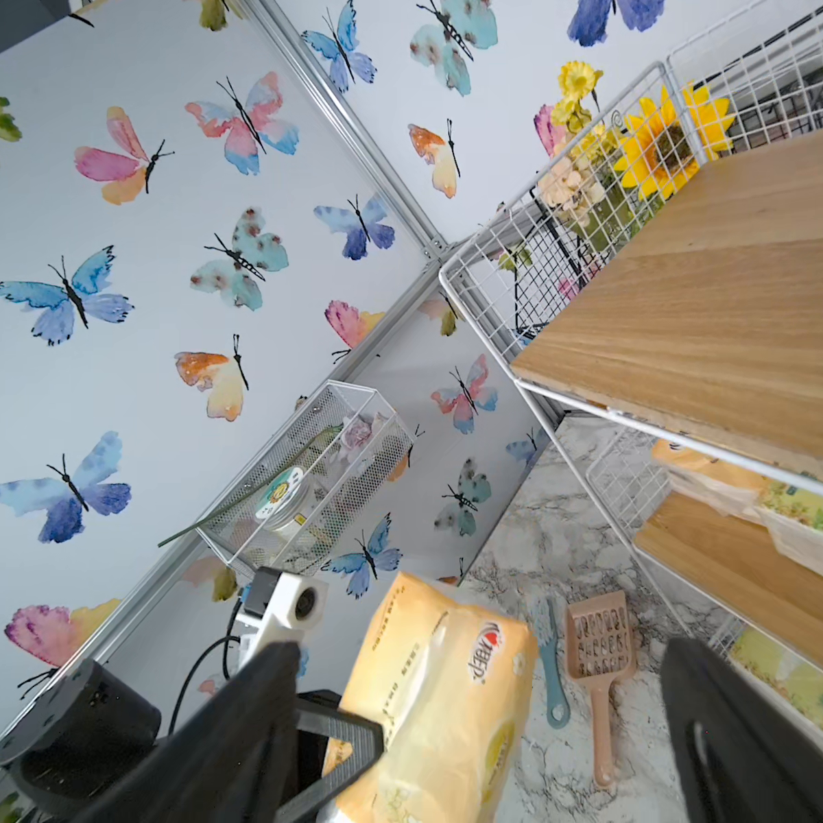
How should I move — left/right, up/down — so the gripper aims at the peach pack?

Left by 0.015m / down by 0.156m

find the forward offset of the peach pack from the fingertips along the tool axis

0.089m

